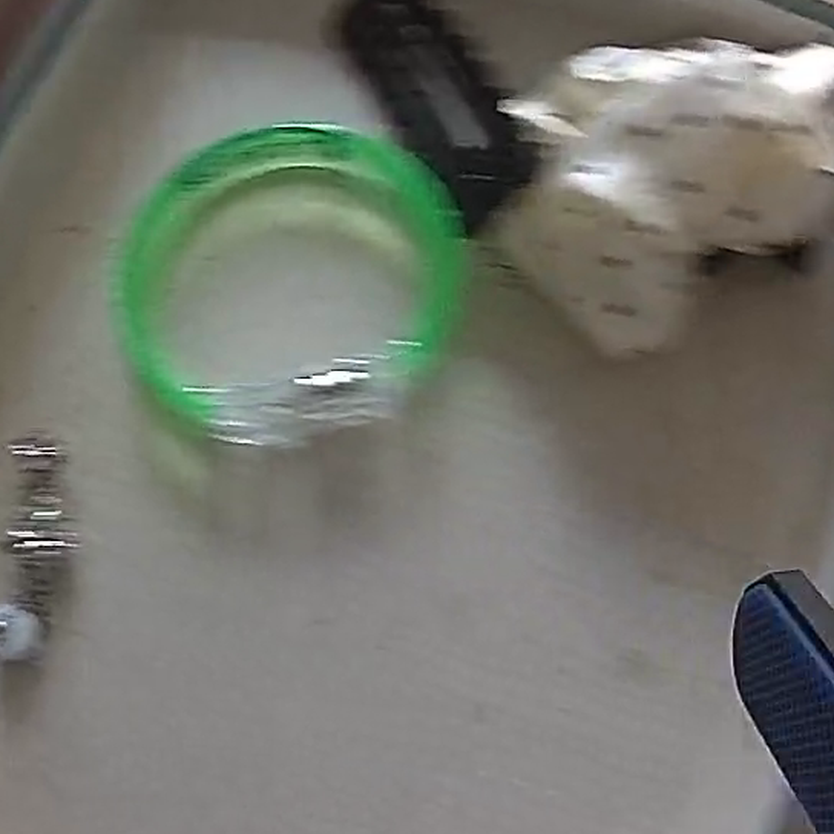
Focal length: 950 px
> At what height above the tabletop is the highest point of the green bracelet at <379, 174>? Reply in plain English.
Its top is 2.3 cm up.
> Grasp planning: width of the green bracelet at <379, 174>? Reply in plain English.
Something like 7.9 cm.
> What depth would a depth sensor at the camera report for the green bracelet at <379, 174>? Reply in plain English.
Depth: 22.4 cm.
